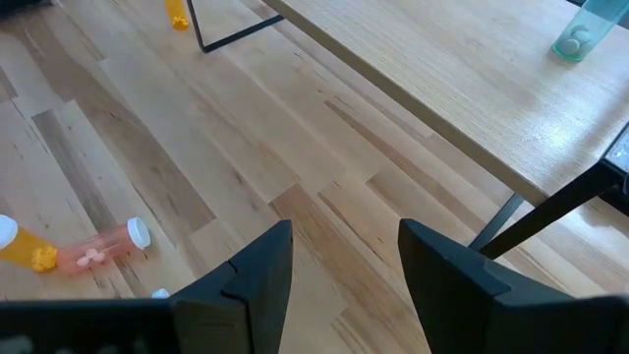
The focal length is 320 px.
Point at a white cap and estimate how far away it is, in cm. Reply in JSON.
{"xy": [136, 226], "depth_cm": 25.8}
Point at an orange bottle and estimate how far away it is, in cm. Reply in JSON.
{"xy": [27, 251], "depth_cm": 23.6}
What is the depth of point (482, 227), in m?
0.311
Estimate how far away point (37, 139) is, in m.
0.326
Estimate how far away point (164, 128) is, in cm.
34.5
